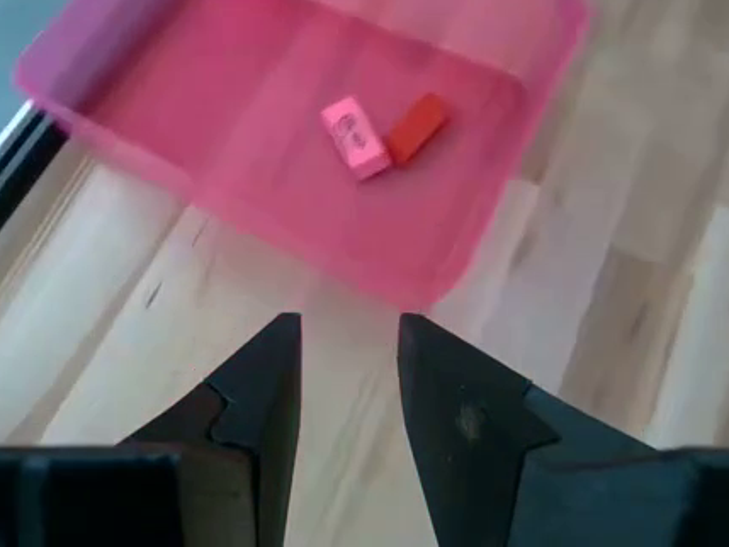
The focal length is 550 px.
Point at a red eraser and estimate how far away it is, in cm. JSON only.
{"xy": [417, 124], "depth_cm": 32.5}
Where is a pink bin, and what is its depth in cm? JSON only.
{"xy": [271, 106], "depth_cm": 34.7}
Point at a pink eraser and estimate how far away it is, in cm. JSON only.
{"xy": [350, 135], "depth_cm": 32.5}
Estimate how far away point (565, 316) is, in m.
0.285
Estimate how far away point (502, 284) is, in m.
0.294
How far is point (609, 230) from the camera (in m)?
0.300
